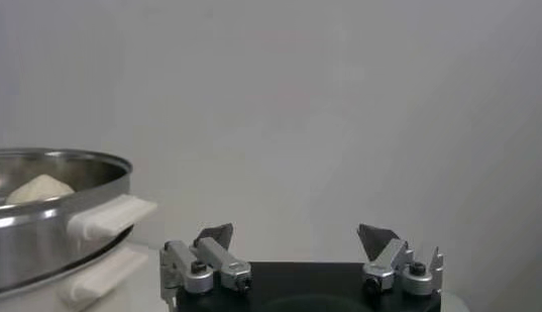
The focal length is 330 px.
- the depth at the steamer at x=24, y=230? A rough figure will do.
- Measured from the camera, the steamer at x=24, y=230 is 283 millimetres away.
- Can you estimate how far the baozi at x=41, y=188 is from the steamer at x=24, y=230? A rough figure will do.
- The 3D distance between the steamer at x=24, y=230 and the baozi at x=41, y=188 comes to 172 millimetres.
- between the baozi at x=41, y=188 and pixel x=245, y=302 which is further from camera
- In terms of distance to the camera, between the baozi at x=41, y=188 and pixel x=245, y=302 the larger belongs to the baozi at x=41, y=188.
